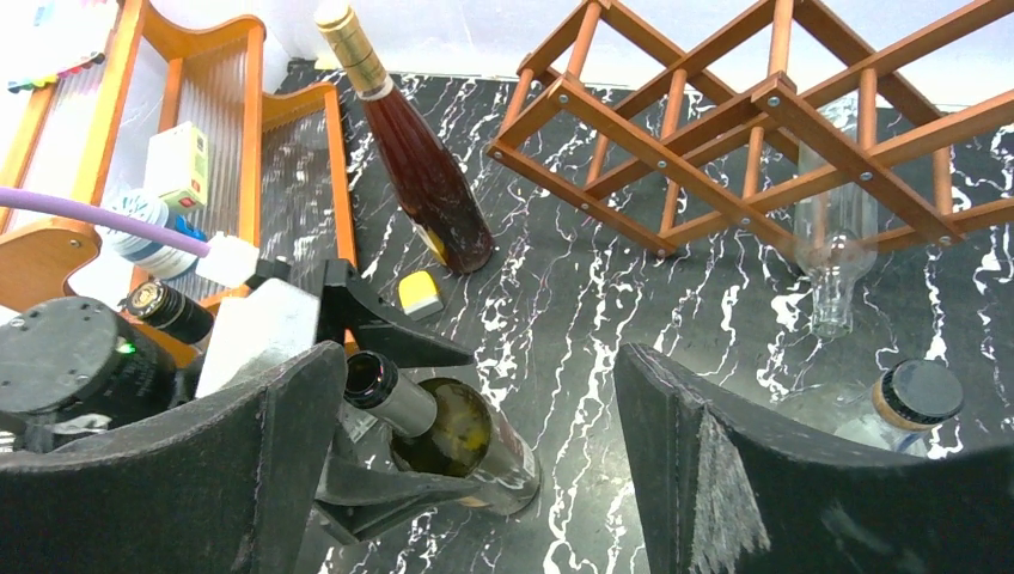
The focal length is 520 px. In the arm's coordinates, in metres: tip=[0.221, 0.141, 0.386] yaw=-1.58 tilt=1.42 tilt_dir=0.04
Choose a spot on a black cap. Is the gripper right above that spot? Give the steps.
Black cap: at (923, 394)
Spot straight below the gripper: (608, 519)
Offset right in the image ≈ 0.165 m
Offset up in the image ≈ 0.015 m
Image right, in the arm's axes = (cos(yaw), sin(yaw)) = (cos(-1.58), sin(-1.58)) = (-0.009, -1.000)
Image up, in the arm's axes = (-sin(yaw), cos(yaw)) = (1.000, -0.009)
Move = offset right × image right + offset up × image up = 0.165 × (-0.009, -1.000) + 0.015 × (1.000, -0.009) = (0.014, -0.165) m
Goal = tip + move = (0.221, 0.141) + (0.014, -0.165) = (0.235, -0.024) m
Length of the move = √(0.014² + (-0.165)²) = 0.166 m
Lined up (within 0.02 m)? 0.166 ≥ 0.02, so no
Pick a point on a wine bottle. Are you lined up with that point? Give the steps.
Wine bottle: at (427, 178)
Spot straight below the gripper: (608, 519)
Offset right in the image ≈ -0.125 m
Offset up in the image ≈ 0.288 m
Image right, in the arm's axes = (cos(yaw), sin(yaw)) = (cos(-1.58), sin(-1.58)) = (-0.009, -1.000)
Image up, in the arm's axes = (-sin(yaw), cos(yaw)) = (1.000, -0.009)
Move = offset right × image right + offset up × image up = -0.125 × (-0.009, -1.000) + 0.288 × (1.000, -0.009) = (0.289, 0.122) m
Goal = tip + move = (0.221, 0.141) + (0.289, 0.122) = (0.510, 0.263) m
Length of the move = √(0.289² + 0.122²) = 0.314 m
Lined up (within 0.02 m)? 0.314 ≥ 0.02, so no
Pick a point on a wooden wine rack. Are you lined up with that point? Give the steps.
Wooden wine rack: at (740, 116)
Spot straight below the gripper: (608, 519)
Offset right in the image ≈ 0.147 m
Offset up in the image ≈ 0.250 m
Image right, in the arm's axes = (cos(yaw), sin(yaw)) = (cos(-1.58), sin(-1.58)) = (-0.009, -1.000)
Image up, in the arm's axes = (-sin(yaw), cos(yaw)) = (1.000, -0.009)
Move = offset right × image right + offset up × image up = 0.147 × (-0.009, -1.000) + 0.250 × (1.000, -0.009) = (0.249, -0.149) m
Goal = tip + move = (0.221, 0.141) + (0.249, -0.149) = (0.470, -0.008) m
Length of the move = √(0.249² + (-0.149)²) = 0.290 m
Lined up (within 0.02 m)? 0.290 ≥ 0.02, so no
